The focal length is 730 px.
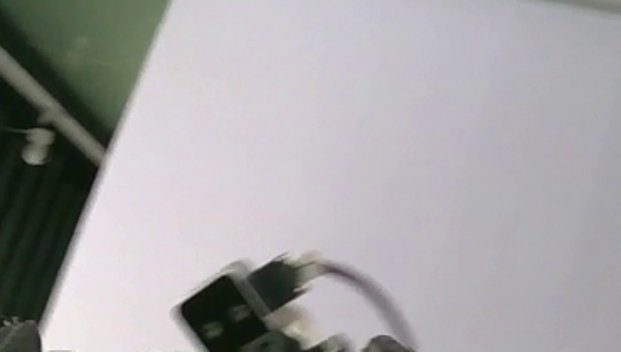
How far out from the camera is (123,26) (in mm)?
2457

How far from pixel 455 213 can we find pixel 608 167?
0.578ft

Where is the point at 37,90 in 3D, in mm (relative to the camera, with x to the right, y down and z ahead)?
(-857, -272, 2238)

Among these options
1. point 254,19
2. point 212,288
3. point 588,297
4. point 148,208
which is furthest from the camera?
point 254,19

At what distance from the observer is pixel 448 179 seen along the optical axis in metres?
0.895

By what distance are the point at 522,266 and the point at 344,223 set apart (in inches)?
8.14

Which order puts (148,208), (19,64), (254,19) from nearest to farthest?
(148,208), (254,19), (19,64)

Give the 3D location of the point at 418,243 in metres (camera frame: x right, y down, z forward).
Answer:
(0.123, 0.080, 0.872)

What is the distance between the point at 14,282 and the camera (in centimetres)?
255.2

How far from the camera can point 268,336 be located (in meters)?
0.330

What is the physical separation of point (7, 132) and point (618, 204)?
76.61 inches

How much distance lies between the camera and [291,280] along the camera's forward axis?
0.374m

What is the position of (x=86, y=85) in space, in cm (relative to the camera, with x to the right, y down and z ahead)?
(-76.2, -30.9, 244.3)

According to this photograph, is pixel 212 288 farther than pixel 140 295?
No

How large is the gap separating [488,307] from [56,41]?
1.806 metres

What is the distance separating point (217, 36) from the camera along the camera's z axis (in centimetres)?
98.0

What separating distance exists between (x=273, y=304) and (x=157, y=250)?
55.7 cm

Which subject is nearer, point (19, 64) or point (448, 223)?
point (448, 223)

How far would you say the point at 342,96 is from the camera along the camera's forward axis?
0.938 metres

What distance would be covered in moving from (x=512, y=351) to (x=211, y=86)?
48.8 centimetres

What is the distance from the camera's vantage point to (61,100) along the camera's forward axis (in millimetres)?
2372

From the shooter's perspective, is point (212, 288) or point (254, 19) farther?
point (254, 19)

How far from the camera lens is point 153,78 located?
970mm
